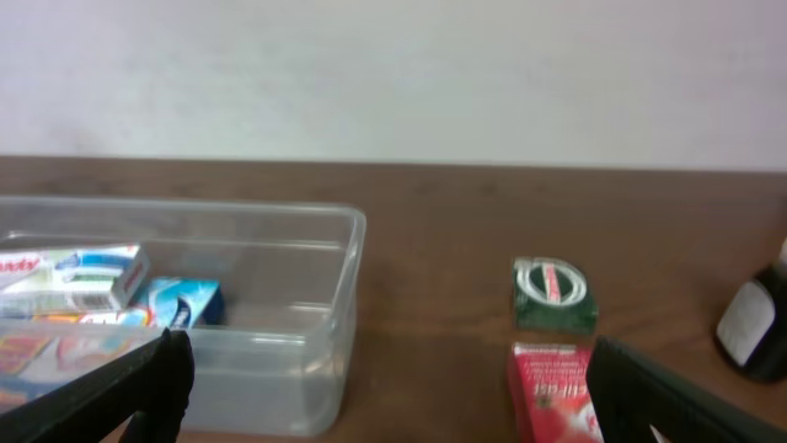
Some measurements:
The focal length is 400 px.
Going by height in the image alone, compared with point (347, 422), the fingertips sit higher.
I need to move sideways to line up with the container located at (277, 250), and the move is 0.089 m to the left.
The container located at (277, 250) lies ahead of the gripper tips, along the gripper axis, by 0.201 m.
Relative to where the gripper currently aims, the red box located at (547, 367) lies 0.097 m to the right and 0.115 m down.
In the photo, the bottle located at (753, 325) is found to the right of the gripper.
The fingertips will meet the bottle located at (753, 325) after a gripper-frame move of 0.248 m to the right, 0.107 m down and 0.147 m forward.
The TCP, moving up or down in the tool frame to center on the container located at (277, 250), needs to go 0.080 m down.
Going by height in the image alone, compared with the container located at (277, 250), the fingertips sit lower.
